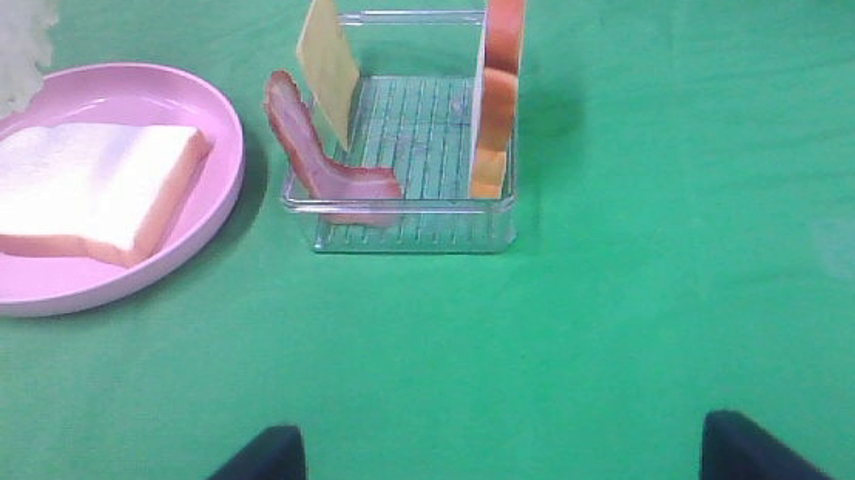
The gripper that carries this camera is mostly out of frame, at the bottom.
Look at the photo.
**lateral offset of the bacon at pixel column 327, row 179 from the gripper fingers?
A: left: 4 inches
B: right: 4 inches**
A

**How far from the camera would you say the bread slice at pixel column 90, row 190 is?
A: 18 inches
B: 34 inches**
A

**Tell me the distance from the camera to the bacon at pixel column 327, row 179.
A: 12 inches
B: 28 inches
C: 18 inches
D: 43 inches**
C

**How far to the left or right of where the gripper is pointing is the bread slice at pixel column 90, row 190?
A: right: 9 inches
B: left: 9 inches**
B

